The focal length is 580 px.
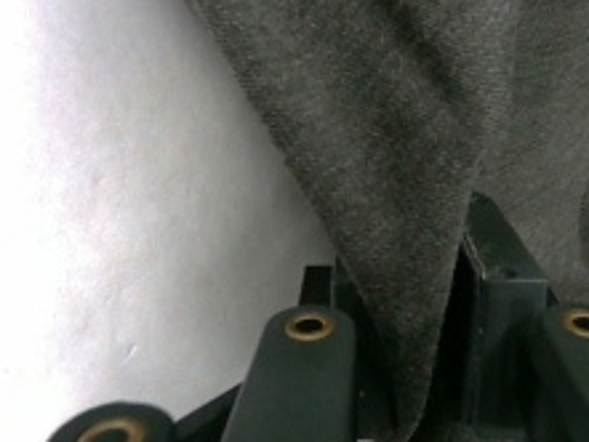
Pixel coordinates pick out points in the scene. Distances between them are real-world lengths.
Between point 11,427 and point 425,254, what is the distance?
88mm

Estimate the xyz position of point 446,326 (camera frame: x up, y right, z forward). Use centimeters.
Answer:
(-1.6, 2.3, 8.7)

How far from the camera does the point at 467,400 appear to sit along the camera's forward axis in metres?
0.078

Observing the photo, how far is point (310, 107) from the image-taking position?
92mm

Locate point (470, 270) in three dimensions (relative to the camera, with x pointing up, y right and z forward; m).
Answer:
(-0.007, 0.025, 0.080)

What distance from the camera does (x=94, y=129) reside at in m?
0.132

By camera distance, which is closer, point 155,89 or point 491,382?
point 491,382

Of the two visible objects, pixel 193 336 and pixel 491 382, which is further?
pixel 193 336

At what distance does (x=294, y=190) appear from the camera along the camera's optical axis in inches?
6.01

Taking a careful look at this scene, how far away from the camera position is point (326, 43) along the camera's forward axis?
3.66 inches

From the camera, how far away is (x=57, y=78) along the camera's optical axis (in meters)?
0.131

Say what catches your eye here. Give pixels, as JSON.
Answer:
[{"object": "cloth", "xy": [441, 115]}]

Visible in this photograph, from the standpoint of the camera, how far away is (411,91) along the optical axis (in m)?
0.091

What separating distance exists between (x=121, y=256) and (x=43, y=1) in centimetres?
5.9

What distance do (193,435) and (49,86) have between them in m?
0.093

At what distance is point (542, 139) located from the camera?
0.149 m

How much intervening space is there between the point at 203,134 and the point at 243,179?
0.015 metres

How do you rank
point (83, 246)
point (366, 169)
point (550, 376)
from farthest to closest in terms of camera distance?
point (83, 246) → point (366, 169) → point (550, 376)
